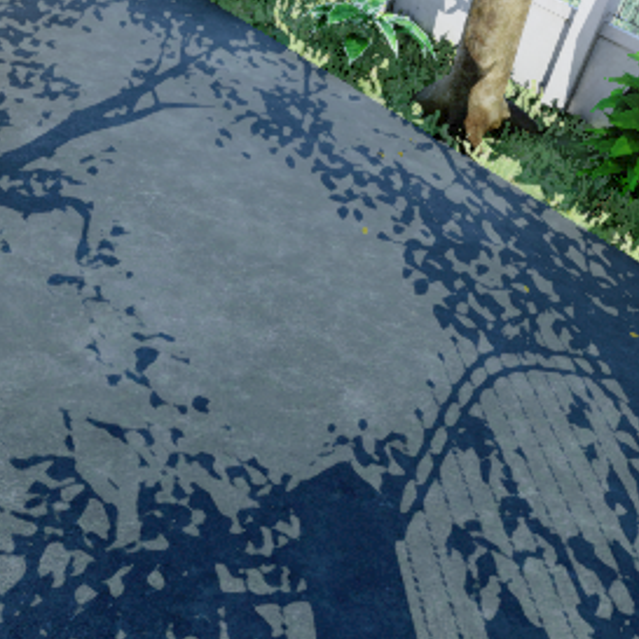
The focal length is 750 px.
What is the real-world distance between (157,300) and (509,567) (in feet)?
9.52

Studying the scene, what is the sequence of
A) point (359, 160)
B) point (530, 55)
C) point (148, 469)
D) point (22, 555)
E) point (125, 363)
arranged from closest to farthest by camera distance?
point (22, 555)
point (148, 469)
point (125, 363)
point (359, 160)
point (530, 55)

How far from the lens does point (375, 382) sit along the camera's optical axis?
5.00 meters

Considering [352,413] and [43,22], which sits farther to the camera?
[43,22]

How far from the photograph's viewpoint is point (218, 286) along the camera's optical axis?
553cm

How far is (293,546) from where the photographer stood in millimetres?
3762

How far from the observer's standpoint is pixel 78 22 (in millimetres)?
9108

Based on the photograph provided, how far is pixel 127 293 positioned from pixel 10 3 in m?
5.43

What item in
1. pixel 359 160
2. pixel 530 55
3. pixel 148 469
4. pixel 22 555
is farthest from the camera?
pixel 530 55

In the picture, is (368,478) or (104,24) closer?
(368,478)

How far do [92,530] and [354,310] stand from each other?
2.69 meters

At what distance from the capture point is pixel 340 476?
4235mm

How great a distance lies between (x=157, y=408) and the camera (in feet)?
14.4

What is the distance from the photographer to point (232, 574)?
140 inches

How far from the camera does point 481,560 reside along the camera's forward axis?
3920 mm

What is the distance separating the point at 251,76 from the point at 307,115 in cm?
101

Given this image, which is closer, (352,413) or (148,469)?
(148,469)

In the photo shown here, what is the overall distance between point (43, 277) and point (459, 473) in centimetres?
302

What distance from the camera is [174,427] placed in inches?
169

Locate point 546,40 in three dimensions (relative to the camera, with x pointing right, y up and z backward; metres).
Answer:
(3.04, 3.60, -10.38)

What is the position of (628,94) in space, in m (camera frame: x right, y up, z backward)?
(2.96, 2.08, -7.33)

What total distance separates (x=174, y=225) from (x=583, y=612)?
4.10 metres

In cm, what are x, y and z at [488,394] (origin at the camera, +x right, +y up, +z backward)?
(119, -54, -515)
